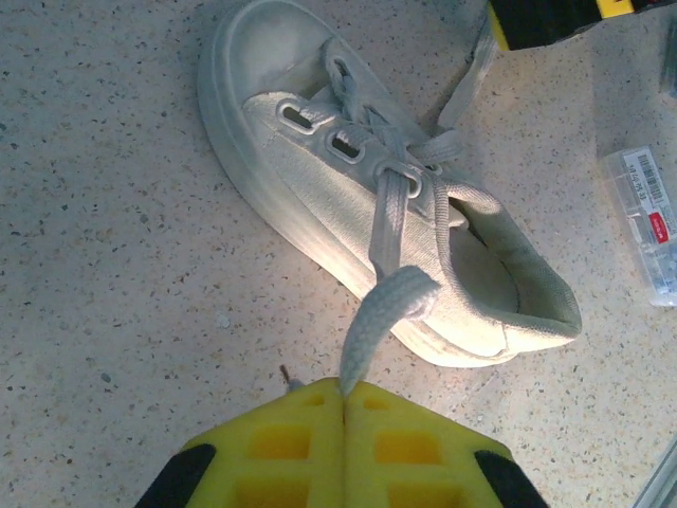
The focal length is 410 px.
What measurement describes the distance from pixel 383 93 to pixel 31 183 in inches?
7.56

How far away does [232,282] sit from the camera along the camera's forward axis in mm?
235

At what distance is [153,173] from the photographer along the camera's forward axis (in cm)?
23.2

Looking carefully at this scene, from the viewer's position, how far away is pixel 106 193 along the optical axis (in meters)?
0.223

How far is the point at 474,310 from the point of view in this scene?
19.4cm

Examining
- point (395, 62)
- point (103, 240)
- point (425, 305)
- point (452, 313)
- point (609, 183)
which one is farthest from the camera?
point (609, 183)

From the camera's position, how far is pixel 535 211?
0.999 ft

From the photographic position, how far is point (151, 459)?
0.211 metres

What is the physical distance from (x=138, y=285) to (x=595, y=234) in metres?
0.324

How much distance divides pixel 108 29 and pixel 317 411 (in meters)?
0.260

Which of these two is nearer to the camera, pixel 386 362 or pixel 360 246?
pixel 360 246

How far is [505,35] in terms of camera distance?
260 millimetres

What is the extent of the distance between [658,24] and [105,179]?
48.0 cm

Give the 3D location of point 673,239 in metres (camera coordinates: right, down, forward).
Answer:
(0.260, -0.011, 0.316)

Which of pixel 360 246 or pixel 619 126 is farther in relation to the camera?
pixel 619 126

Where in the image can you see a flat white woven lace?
(372, 307)

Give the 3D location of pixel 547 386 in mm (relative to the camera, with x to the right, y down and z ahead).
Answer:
(146, 93, 285)

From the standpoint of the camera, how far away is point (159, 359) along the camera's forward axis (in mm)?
219
